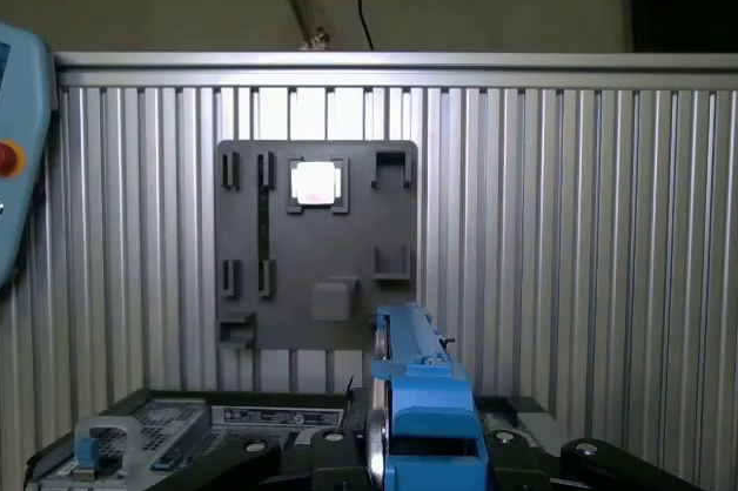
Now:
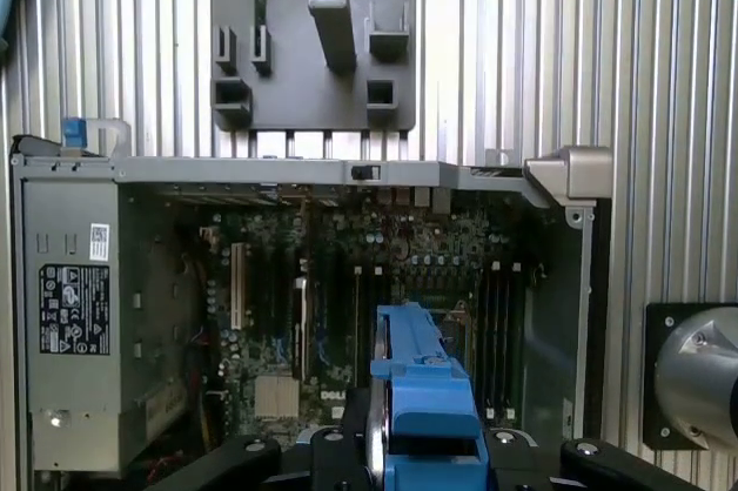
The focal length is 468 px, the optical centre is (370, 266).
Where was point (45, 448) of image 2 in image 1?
out of view
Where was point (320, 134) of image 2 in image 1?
[322, 354]
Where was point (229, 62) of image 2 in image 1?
[233, 295]
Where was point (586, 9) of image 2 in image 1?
[585, 231]
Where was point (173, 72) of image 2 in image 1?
[178, 291]
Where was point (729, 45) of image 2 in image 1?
[722, 266]
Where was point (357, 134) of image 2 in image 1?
[359, 354]
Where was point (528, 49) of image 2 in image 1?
[527, 271]
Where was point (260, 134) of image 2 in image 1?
[263, 353]
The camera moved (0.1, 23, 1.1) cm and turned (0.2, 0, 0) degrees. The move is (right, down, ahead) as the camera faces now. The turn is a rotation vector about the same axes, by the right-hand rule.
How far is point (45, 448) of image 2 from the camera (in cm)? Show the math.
In image 1: out of view, so can't triangulate
Depth by eye: about 33.5 cm
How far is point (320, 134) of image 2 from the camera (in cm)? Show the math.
In image 1: (322, 354)
Lens distortion: small
With the camera's turn undone = (322, 354) rotated by (-0.2, 0, 0) degrees = (322, 356)
Shift in y = 356 - 134 = 222 px
Pixels from centre = 356 - 266 = 90 px
Depth = (focal length * move down - pixels from centre * move ahead) / shift = (468 * 23 - 90 * 1.1) / 222 = (10764 - 99) / 222 = 10665 / 222 = 48.0 cm
